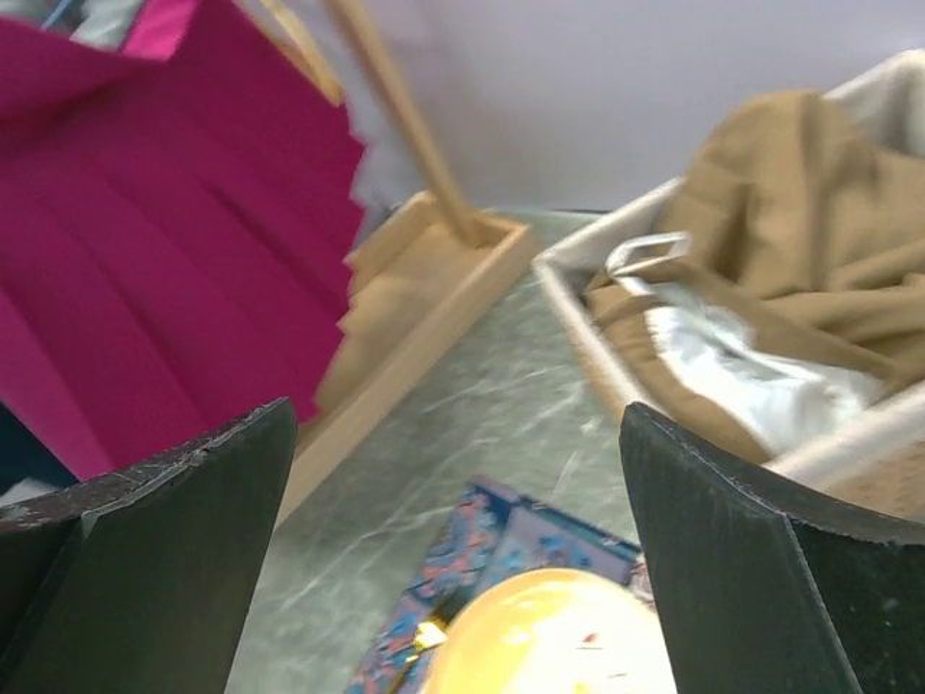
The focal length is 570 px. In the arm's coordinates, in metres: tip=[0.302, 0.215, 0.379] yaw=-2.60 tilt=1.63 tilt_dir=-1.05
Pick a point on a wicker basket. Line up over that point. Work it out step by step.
Wicker basket: pixel (869, 463)
Going straight down, the gripper lands: below the image
Error right in the image: about 0.144 m
Error up in the image: about 0.077 m
Image right, in the arm's axes = (cos(yaw), sin(yaw)) = (cos(-2.60), sin(-2.60)) = (-0.857, -0.516)
Image up, in the arm's axes = (-sin(yaw), cos(yaw)) = (0.516, -0.857)
Move = error right * image right + error up * image up = 0.144 * (-0.857, -0.516) + 0.077 * (0.516, -0.857) = (-0.084, -0.140) m
Target = tip + move = (0.302, 0.215) + (-0.084, -0.140) = (0.218, 0.075) m
Distance to move = sqrt((-0.084)^2 + (-0.140)^2) = 0.163 m
Already lined up (within 0.02 m)? 0.163 >= 0.02, so no
